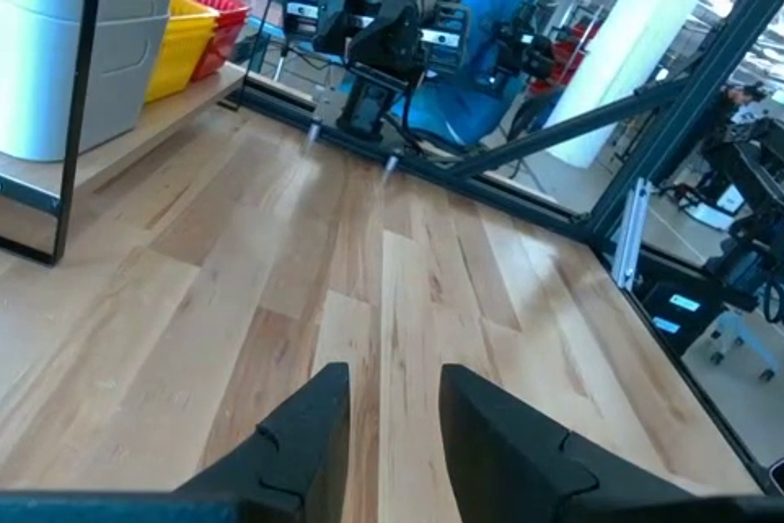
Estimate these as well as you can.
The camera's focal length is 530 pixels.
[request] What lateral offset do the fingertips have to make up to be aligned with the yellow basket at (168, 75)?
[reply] left by 16.5 centimeters
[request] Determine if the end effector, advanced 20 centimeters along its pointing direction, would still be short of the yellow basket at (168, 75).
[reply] yes
